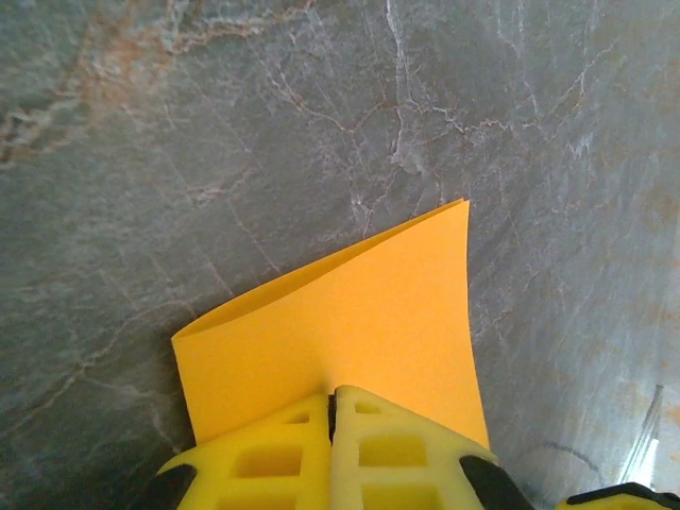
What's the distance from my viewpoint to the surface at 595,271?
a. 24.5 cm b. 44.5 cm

a

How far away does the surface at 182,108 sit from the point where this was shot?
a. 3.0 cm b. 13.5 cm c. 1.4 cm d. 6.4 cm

d

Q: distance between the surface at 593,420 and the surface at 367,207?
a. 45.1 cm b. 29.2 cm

b

